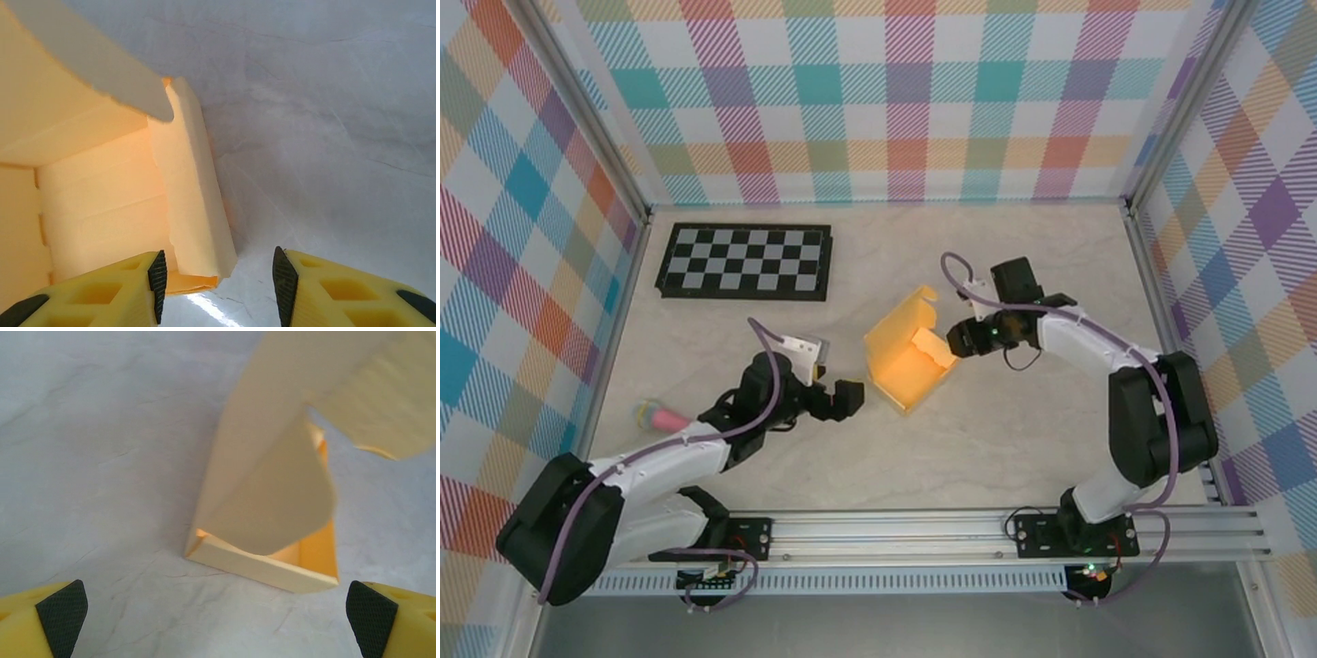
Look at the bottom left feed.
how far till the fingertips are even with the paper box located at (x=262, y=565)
2.8 in
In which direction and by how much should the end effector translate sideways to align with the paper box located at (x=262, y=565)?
Right 1.3 in
